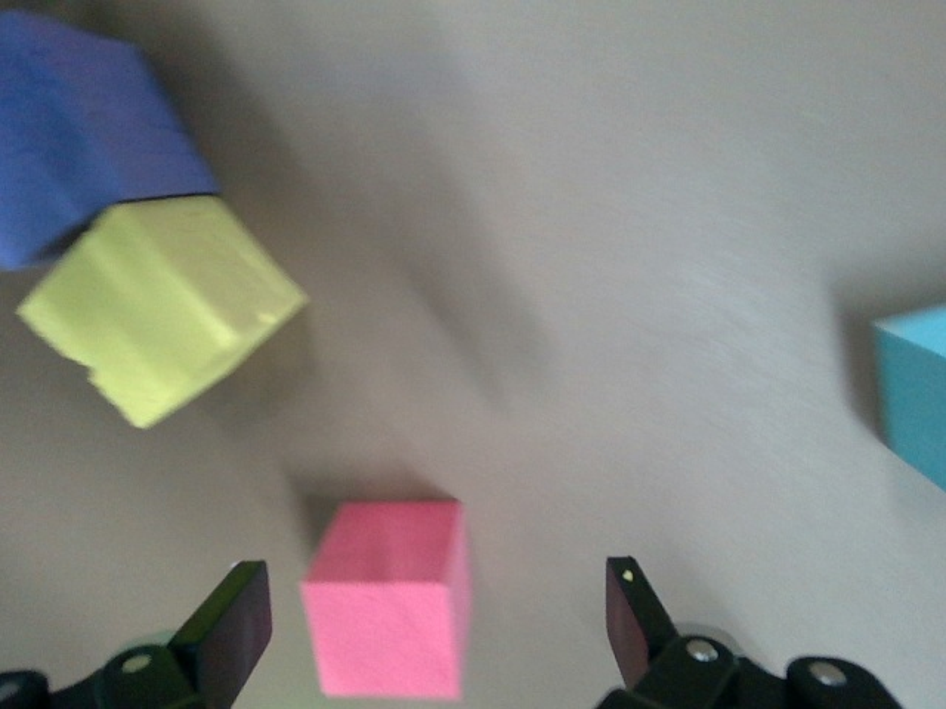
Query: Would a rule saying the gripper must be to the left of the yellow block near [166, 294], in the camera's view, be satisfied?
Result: No.
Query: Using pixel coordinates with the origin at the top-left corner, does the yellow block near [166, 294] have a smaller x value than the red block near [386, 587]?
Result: Yes.
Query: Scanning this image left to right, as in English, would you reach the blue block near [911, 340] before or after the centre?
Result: After.
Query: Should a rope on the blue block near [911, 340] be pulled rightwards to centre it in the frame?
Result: No.
